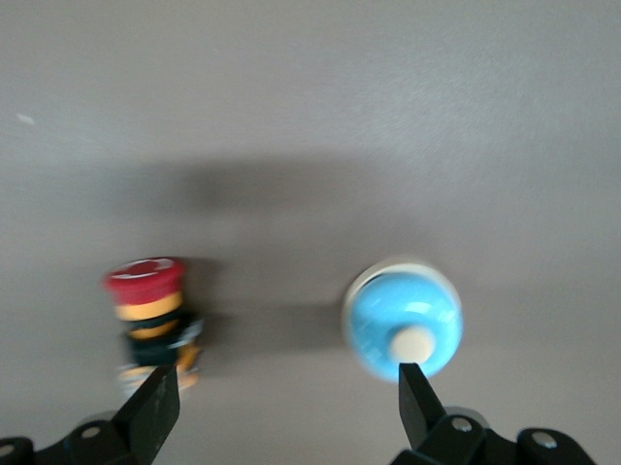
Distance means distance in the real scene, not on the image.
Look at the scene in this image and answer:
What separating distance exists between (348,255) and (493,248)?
8.0 centimetres

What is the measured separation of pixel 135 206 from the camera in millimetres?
214

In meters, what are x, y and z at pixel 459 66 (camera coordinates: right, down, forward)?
(0.073, -0.084, 0.187)

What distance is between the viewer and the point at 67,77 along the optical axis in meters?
0.200

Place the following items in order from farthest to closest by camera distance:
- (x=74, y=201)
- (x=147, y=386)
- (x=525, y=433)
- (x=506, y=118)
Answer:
1. (x=74, y=201)
2. (x=506, y=118)
3. (x=147, y=386)
4. (x=525, y=433)

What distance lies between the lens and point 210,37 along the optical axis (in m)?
0.191

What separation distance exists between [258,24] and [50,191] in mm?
151

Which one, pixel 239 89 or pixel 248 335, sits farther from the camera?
pixel 248 335

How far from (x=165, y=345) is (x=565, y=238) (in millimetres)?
226

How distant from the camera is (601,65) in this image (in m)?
0.183

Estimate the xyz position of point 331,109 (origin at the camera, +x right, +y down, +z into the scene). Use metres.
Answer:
(0.010, -0.065, 0.196)

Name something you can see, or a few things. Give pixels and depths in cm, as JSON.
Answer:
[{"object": "blue bell", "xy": [403, 325], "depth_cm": 18.6}, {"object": "red push button", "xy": [150, 320], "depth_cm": 19.9}]

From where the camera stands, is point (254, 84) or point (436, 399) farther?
point (254, 84)

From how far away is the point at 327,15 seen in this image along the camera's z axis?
0.608 feet

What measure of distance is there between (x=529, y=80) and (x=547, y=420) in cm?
20.1

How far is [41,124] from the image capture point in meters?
0.207

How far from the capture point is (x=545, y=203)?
0.200 metres

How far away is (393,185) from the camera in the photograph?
20.3 centimetres
